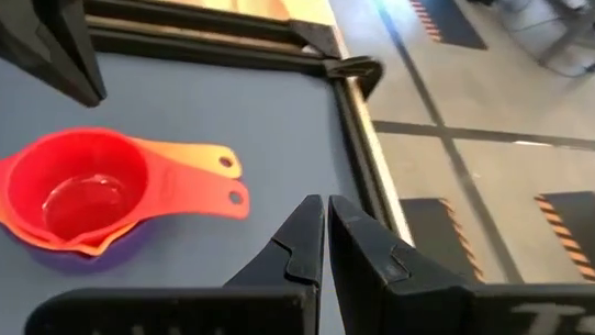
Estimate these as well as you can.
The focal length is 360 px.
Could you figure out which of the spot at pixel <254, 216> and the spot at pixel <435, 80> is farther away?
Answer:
the spot at pixel <435, 80>
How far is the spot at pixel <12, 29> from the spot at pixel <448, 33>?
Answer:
Looks like 8.7 ft.
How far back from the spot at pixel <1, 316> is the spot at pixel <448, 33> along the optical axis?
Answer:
The spot at pixel <448, 33> is 7.2 ft farther back.
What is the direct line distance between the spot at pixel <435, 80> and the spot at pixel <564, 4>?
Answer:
Looks like 4.9 ft.
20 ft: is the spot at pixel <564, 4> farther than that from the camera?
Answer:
nope
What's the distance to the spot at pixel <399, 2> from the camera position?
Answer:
Somewhere near 8.0 ft.
